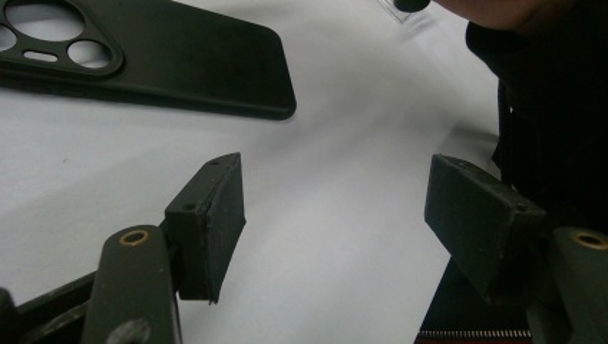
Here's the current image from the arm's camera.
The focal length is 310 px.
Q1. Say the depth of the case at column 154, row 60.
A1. Approximately 0.17 meters.

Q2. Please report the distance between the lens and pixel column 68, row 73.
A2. Approximately 0.14 meters.

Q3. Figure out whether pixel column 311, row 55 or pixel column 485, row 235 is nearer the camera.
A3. Pixel column 485, row 235.

